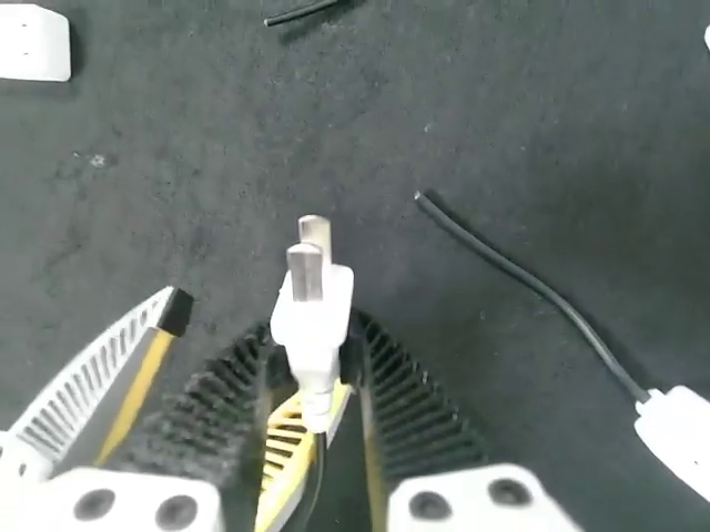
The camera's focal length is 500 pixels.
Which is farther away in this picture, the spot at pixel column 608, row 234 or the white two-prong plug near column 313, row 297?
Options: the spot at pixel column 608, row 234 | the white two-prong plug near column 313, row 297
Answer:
the spot at pixel column 608, row 234
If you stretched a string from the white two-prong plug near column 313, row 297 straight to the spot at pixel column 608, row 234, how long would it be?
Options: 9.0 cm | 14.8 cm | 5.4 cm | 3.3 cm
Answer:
14.8 cm
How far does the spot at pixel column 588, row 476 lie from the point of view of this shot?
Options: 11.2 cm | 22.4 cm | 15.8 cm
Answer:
22.4 cm
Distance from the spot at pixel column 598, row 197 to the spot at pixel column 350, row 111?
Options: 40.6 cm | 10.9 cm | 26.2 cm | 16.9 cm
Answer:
10.9 cm
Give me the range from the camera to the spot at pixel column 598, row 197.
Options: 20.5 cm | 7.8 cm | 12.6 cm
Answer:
20.5 cm
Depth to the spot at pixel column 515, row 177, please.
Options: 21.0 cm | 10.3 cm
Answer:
21.0 cm
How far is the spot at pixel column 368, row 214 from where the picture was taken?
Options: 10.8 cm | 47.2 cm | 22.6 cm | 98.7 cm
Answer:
22.6 cm
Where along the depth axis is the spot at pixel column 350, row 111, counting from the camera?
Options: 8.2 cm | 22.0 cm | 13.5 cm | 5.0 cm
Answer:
22.0 cm
